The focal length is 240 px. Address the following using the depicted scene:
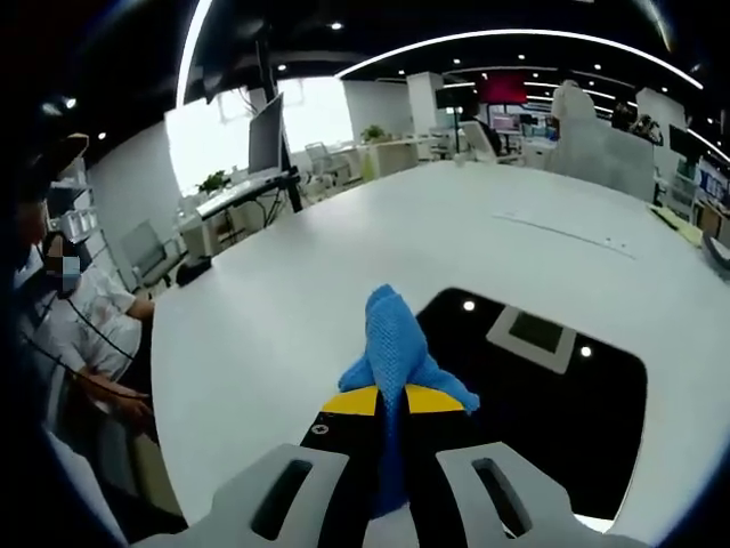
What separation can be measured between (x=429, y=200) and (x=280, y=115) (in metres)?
0.471

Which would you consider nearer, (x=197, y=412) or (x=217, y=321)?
(x=197, y=412)

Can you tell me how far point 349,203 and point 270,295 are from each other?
35.8 cm

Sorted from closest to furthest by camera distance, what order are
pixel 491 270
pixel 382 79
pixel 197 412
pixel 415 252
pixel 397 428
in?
pixel 397 428, pixel 197 412, pixel 491 270, pixel 415 252, pixel 382 79

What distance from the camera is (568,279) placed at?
0.222 meters

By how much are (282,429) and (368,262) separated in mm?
231

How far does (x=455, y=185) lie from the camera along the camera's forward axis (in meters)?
0.593

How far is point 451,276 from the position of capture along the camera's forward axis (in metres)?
0.266

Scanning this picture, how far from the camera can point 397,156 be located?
365.5 centimetres

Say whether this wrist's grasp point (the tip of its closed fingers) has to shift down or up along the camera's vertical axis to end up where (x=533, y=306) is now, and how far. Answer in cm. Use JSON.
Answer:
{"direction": "up", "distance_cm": 2.9}

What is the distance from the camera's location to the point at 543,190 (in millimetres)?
508

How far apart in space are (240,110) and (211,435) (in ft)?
16.587

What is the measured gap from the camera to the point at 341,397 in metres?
0.095

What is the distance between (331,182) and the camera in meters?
3.893

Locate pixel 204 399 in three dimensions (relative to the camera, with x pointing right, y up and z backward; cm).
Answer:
(-17.2, -11.6, -16.7)

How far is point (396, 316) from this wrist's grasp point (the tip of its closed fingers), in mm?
36

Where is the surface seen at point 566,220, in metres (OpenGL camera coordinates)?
(0.351, 0.112, -0.346)

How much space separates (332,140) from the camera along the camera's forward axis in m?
4.591

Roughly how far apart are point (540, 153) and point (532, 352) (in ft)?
8.707

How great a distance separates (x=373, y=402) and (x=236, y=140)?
191.71 inches

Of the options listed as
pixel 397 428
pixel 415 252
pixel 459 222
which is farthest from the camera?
pixel 459 222

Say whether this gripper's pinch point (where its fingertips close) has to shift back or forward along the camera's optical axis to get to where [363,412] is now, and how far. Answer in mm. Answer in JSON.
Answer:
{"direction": "back", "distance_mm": 45}

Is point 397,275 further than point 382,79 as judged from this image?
No

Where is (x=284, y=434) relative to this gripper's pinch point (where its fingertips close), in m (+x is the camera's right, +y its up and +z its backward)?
(-0.082, -0.059, -0.014)

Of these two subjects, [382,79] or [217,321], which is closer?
[217,321]

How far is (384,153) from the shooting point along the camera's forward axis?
3472 millimetres

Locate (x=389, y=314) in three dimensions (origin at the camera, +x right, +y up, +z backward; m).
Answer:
(0.005, -0.020, -0.137)
